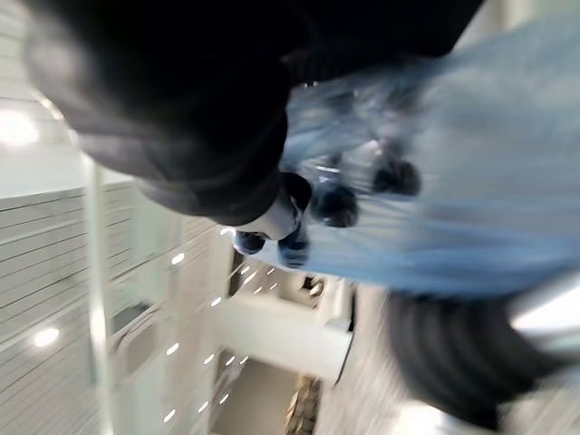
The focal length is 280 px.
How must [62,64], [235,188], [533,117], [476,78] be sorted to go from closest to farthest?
[62,64] < [235,188] < [476,78] < [533,117]

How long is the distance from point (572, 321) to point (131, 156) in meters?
0.150

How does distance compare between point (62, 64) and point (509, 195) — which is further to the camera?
point (509, 195)

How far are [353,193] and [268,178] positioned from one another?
69mm

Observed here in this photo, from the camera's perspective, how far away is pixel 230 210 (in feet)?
0.247

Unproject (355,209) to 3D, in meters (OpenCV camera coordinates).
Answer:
(0.037, -0.010, 0.133)

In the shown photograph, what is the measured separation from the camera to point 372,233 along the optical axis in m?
0.135

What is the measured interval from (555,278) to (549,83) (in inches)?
3.57

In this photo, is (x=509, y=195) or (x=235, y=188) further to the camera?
(x=509, y=195)

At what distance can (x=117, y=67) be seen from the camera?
4.1cm

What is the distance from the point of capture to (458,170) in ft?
0.377

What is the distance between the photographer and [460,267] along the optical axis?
0.381ft

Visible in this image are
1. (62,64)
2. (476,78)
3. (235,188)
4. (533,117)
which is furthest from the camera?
(533,117)

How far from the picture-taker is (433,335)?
0.136 metres

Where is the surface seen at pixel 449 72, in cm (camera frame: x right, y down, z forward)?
(5.9, -5.5, 9.8)

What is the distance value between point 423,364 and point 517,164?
0.112 metres

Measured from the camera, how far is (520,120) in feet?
0.451

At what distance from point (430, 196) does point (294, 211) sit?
0.060 m

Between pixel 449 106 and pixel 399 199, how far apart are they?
0.039 m

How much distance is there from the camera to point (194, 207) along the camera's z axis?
7.1 cm

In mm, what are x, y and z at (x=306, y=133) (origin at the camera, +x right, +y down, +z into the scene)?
(12, -40, 117)

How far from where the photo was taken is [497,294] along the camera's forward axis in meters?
0.117
